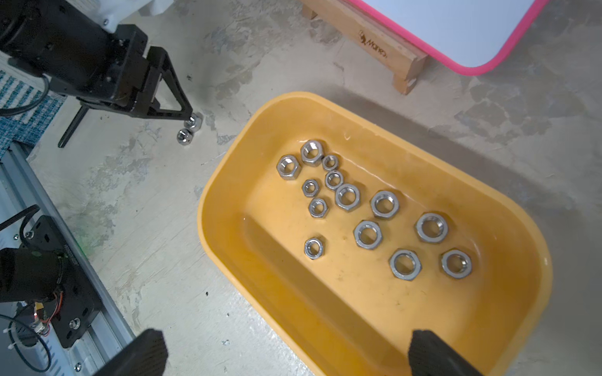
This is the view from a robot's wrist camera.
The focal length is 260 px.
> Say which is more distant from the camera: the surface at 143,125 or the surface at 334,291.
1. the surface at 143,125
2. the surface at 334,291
1
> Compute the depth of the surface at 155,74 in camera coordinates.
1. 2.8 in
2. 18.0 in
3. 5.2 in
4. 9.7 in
4
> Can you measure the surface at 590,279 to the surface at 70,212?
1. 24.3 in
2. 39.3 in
1
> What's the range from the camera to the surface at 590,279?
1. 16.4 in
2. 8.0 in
2
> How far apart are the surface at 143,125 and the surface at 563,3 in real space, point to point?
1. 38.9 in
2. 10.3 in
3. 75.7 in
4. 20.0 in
4
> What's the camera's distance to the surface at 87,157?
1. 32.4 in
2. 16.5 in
2
